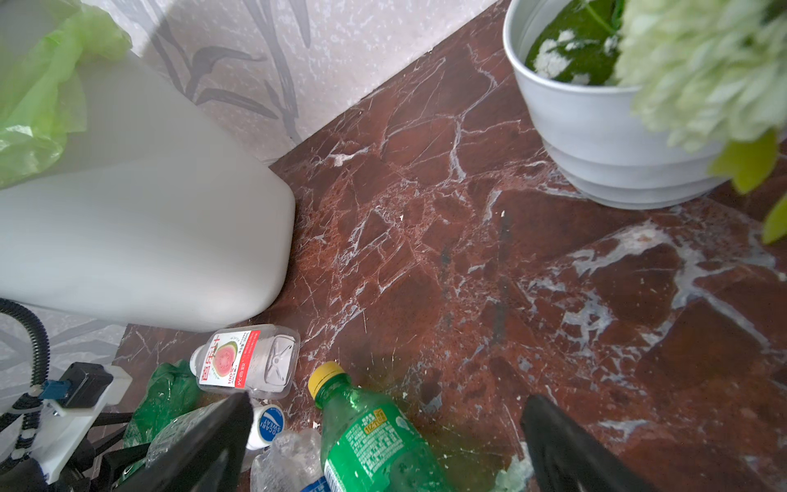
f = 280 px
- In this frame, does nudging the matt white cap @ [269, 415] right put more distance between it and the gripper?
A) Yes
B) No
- B)
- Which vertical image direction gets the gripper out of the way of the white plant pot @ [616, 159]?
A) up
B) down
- B)
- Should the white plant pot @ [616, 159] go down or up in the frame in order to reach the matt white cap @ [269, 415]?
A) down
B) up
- A)
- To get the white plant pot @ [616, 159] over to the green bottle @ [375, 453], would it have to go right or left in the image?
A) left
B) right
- A)
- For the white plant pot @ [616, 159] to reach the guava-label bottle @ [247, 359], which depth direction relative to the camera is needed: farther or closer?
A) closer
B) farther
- B)
